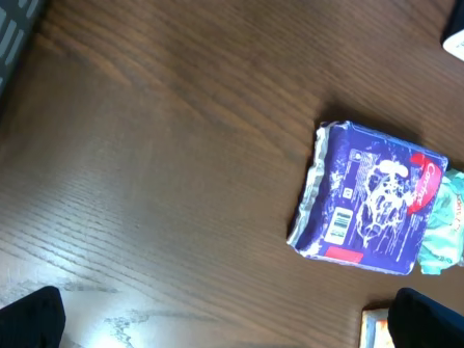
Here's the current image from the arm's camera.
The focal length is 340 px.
how far ahead of the gripper tips is the purple foil packet seen at x=373, y=182 along its axis
(in cm) Roughly is fine. Answer: 20
What distance along the pointing axis separates the jaws from the pale green packet seen at x=448, y=232, in cm? Roughly is fine. Answer: 22
Quick one: lateral offset from the jaws to the purple foil packet seen at x=373, y=182, in cm? Roughly is fine. Answer: right 13
how much to nudge the hand left or right for the pale green packet seen at x=448, y=232
(in cm) Roughly is fine. Answer: right 23
